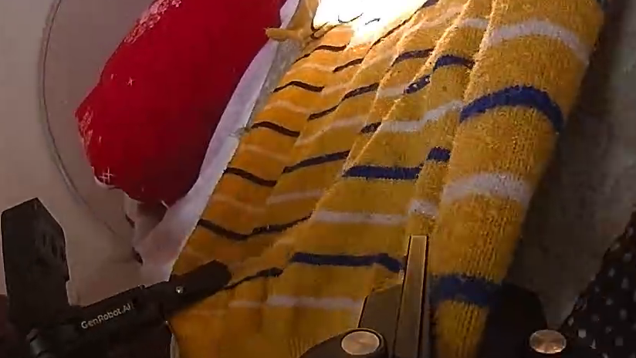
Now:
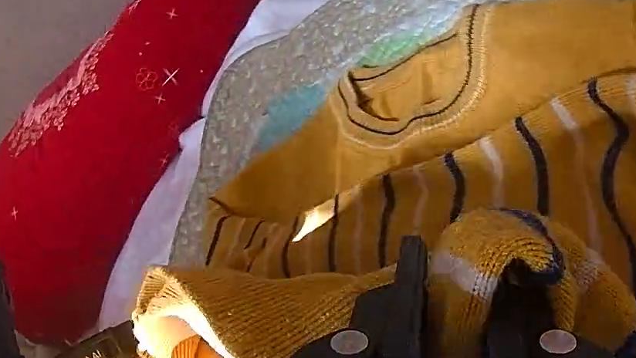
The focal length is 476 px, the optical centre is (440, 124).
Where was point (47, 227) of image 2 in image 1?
[160, 89]
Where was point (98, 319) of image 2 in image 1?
[199, 176]
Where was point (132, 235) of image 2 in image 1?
[236, 94]
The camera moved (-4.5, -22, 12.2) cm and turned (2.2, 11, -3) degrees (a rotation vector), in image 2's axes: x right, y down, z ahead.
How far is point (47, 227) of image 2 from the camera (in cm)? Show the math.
Same point in image 1: (160, 89)
Lens distortion: too large to triangulate
Depth by eye ≈ 51.5 cm
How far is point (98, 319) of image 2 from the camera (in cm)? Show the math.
Same point in image 1: (199, 176)
Lens distortion: too large to triangulate
Depth by eye ≈ 57.9 cm
